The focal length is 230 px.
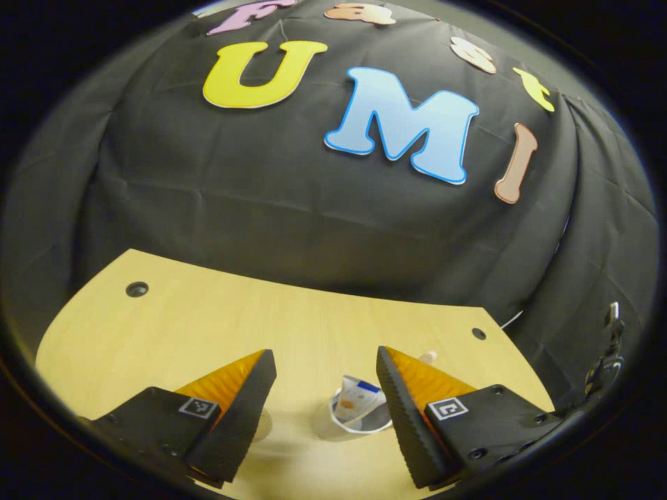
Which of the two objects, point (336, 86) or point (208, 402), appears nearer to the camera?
point (208, 402)

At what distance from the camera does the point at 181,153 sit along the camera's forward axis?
531 millimetres

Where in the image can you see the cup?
[357,425]

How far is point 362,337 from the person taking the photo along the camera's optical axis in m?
0.469

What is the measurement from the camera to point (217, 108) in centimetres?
50.6

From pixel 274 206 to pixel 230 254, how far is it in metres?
0.225

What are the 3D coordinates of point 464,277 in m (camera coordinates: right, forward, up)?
(0.495, 0.725, -0.116)

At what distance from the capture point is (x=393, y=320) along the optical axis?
54.8 centimetres

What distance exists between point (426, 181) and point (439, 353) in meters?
0.556

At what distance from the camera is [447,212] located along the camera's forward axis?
0.640 metres

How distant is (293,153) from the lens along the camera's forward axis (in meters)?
0.584

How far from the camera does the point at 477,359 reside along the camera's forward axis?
438mm

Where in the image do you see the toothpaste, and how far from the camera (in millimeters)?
(358,397), 178 millimeters

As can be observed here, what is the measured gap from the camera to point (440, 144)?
55.9cm

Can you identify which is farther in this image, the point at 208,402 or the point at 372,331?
the point at 372,331

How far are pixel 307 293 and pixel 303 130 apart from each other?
1.761ft

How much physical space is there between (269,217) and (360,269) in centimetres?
33.7

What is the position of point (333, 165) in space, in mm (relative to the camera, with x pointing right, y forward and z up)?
(2, 602, 279)

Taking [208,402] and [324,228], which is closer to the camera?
[208,402]

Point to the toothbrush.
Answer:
(428,357)
